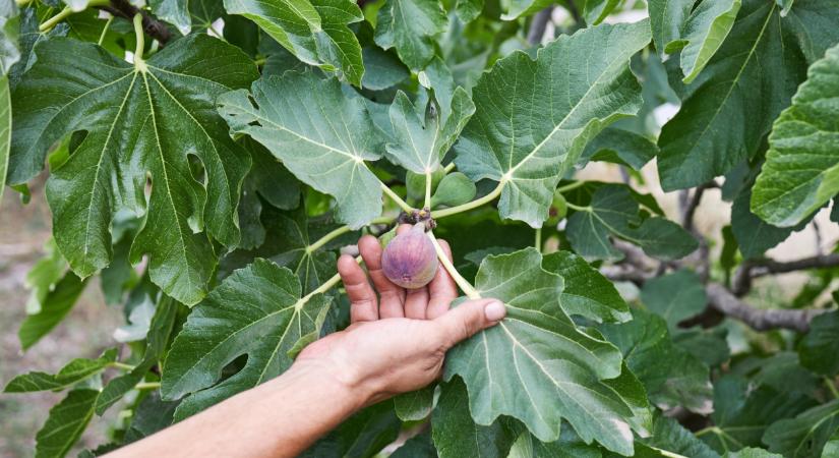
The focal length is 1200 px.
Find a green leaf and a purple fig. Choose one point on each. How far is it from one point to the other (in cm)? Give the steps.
Green leaf: pixel (135, 151), depth ≈ 95.2 cm
Purple fig: pixel (410, 259), depth ≈ 86.7 cm
Difference across the image ≈ 23.4 cm
Depth difference = 95.2 - 86.7 = 8.5 cm
Straight-line distance = √(difference across the image² + depth difference²) = √(23.4² + 8.5²) = 24.9 cm
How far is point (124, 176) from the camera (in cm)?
94.6
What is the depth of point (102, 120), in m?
0.941
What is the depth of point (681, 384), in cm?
117.5
